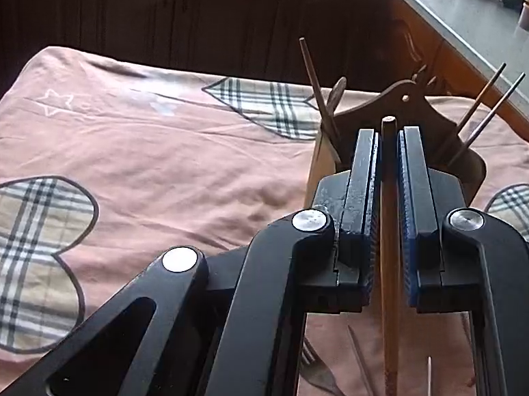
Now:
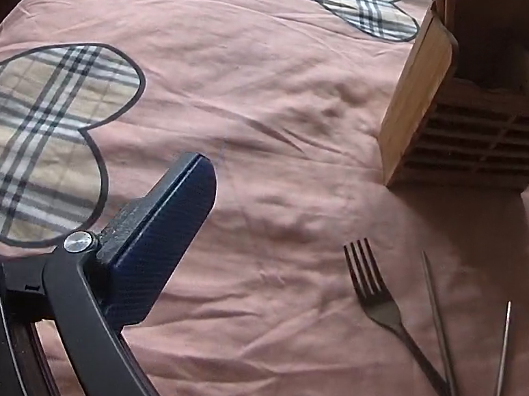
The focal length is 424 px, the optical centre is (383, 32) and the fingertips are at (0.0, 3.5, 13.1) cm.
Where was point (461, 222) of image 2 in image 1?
[380, 296]
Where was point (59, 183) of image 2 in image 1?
[45, 300]
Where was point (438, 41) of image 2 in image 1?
[327, 158]
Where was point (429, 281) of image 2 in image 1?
[355, 348]
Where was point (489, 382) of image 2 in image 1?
out of view
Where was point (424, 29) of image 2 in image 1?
[317, 144]
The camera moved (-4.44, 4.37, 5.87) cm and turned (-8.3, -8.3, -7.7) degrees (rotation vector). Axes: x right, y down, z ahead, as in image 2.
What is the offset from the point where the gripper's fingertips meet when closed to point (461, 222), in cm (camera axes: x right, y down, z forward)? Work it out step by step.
Same point in image 1: (380, 296)
Lens distortion: too large to triangulate
Estimated depth ≈ 31.1 cm
Right of the camera ≈ 6.3 cm
Down from the camera ≈ 15.3 cm
From the fingertips = (right, down, depth) - fingertips = (6.3, 15.3, 31.1) - (0.0, 3.5, 13.1) = (6.3, 11.8, 18.0) cm
Between the fingers? no
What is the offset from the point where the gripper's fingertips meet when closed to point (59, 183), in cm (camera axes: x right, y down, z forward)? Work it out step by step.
Same point in image 1: (45, 300)
Lens distortion: too large to triangulate
Estimated depth ≈ 20.2 cm
Right of the camera ≈ -21.1 cm
Down from the camera ≈ 9.8 cm
From the fingertips = (right, down, depth) - fingertips = (-21.1, 9.8, 20.2) - (0.0, 3.5, 13.1) = (-21.1, 6.3, 7.1) cm
Between the fingers? no
